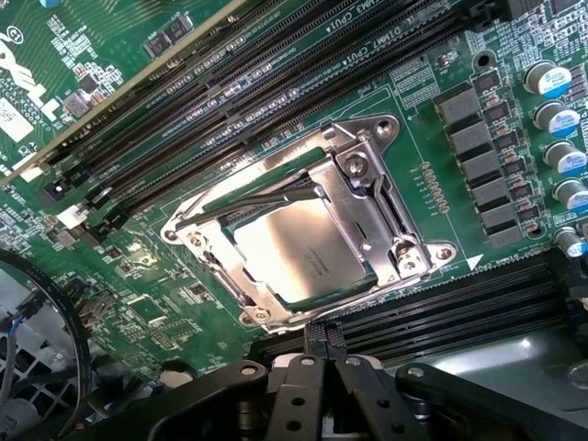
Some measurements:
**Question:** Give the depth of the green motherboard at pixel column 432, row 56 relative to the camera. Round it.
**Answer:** 10cm

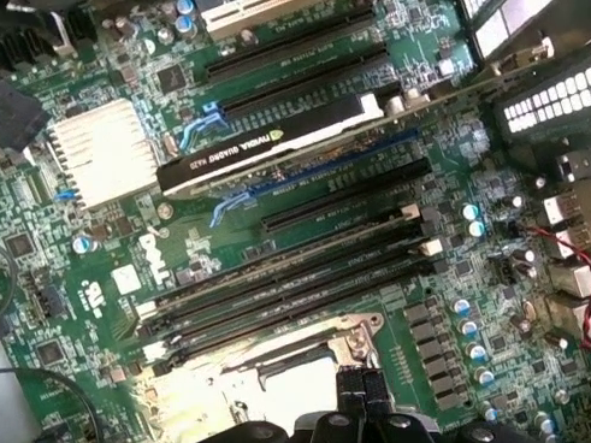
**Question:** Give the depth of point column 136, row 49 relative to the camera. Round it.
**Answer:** 25cm

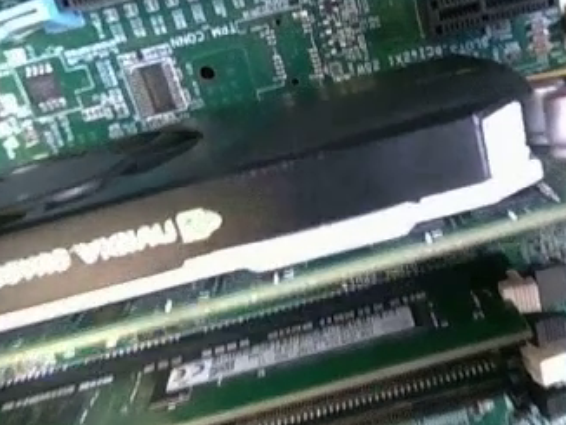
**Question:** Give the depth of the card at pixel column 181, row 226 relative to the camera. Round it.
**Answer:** 8cm

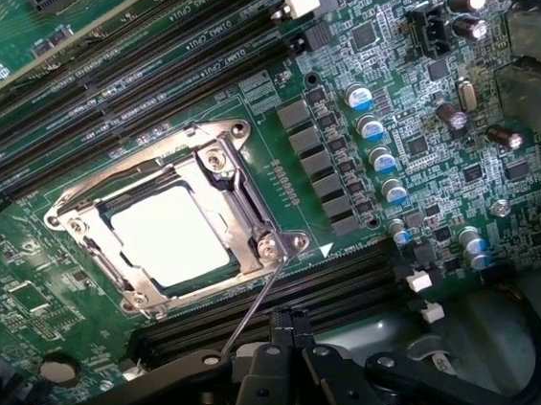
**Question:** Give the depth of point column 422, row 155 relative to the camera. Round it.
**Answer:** 15cm

